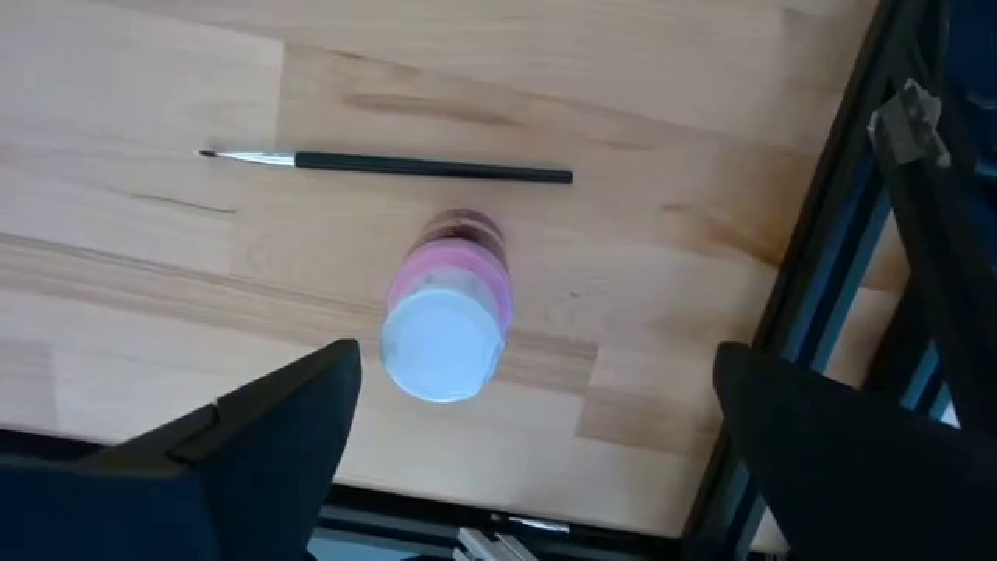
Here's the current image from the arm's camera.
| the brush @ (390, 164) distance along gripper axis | 4 inches |
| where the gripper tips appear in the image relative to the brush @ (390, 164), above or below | below |
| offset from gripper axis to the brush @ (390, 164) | 2 inches left, then 1 inch up |
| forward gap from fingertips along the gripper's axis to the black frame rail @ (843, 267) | 3 inches |
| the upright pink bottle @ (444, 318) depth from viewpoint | 4 inches |
